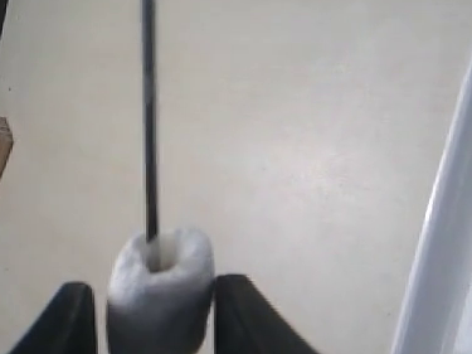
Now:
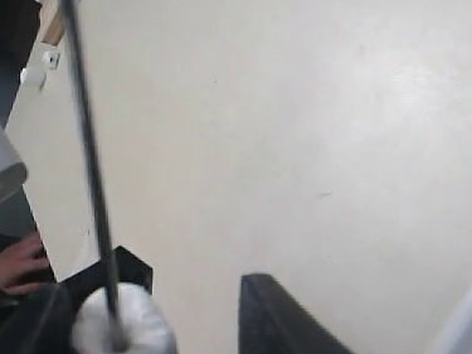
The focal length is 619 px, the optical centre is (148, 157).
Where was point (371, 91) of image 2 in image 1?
[269, 225]
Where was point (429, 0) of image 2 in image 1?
[296, 145]
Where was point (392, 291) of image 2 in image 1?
out of view
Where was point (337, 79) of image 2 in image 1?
[240, 218]
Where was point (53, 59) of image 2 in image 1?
out of view
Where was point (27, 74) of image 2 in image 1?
out of view
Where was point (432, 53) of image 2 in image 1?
[308, 188]
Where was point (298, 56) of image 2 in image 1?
[205, 201]
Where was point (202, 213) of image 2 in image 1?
out of view
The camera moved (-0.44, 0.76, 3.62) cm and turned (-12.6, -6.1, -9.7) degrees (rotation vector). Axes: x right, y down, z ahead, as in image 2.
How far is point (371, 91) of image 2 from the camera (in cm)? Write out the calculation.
Match in image 1: (269, 225)
Lens distortion: small
Corrected for the turn = (269, 225) rotated by (12.6, 6.1, 9.7) degrees = (337, 114)
Disparity in x = 337 − 371 = -34 px
Pixels from centre = 337 − 148 = 189 px
Depth = (focal length × move right − pixels from centre × move ahead) ÷ disparity = (619 × (-0.44) − 189 × 3.62) ÷ (-34) = (-272.36 − 684.18) ÷ (-34) = -956.54 ÷ (-34) = 28.1 cm
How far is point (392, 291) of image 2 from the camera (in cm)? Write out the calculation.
Match in image 1: out of view, so can't triangulate
Depth ≈ 25.2 cm
